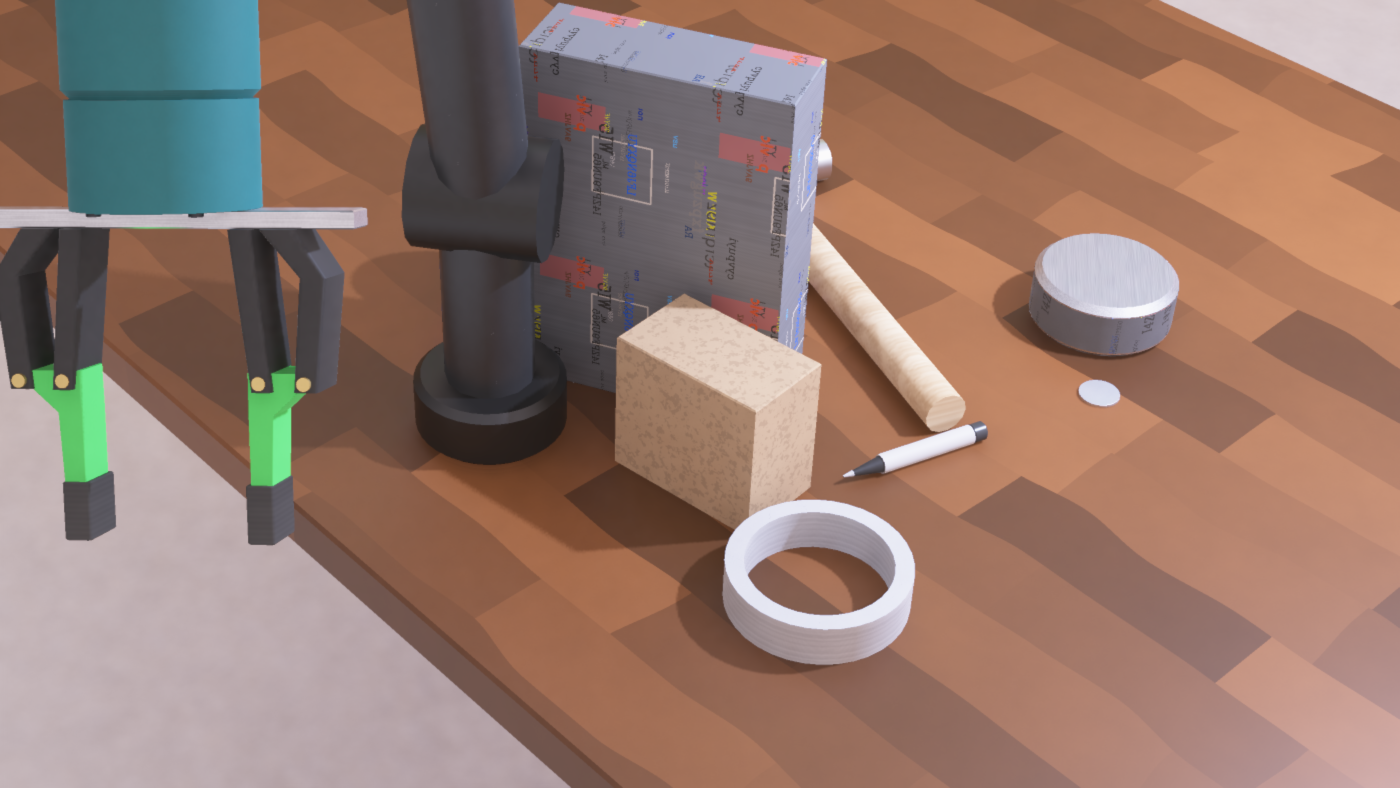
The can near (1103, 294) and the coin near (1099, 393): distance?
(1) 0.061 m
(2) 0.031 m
1
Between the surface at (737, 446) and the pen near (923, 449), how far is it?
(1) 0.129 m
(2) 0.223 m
1
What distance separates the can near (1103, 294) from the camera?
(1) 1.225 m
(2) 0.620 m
1
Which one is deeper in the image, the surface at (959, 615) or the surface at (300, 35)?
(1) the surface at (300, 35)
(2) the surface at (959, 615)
1
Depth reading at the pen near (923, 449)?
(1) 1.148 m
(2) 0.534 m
1
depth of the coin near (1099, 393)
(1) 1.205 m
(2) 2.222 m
1
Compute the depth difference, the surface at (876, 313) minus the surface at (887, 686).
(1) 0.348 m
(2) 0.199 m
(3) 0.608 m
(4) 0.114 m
2
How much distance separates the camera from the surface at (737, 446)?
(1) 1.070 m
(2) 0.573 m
1
